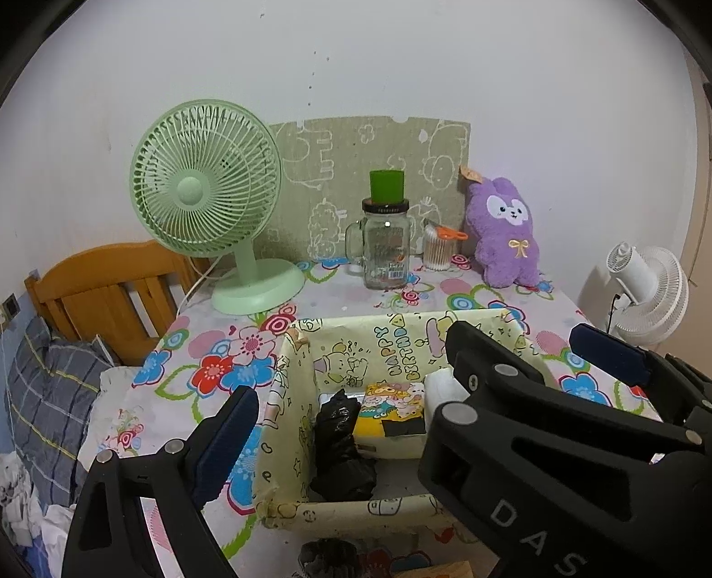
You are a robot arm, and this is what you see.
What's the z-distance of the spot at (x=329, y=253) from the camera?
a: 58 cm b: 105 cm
a

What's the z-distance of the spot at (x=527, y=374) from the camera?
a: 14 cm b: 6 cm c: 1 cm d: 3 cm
b

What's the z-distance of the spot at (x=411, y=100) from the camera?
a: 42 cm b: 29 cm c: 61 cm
a

